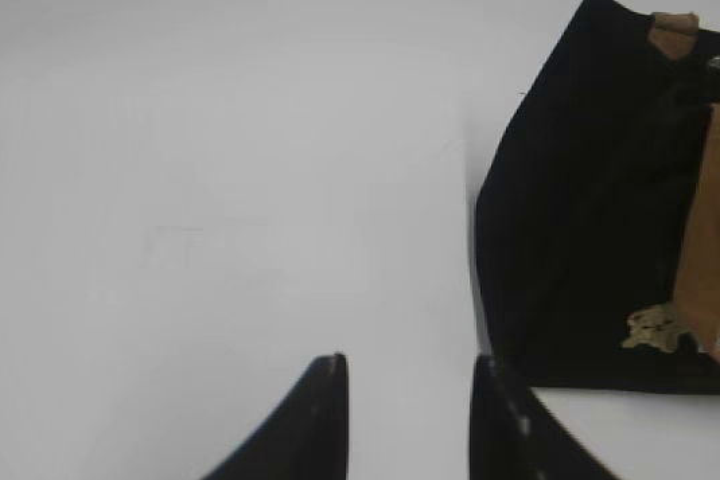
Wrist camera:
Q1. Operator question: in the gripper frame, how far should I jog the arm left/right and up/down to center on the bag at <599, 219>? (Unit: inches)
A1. 3.8 inches right, 1.5 inches down.

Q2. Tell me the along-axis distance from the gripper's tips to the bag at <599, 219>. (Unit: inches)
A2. 8.2 inches.

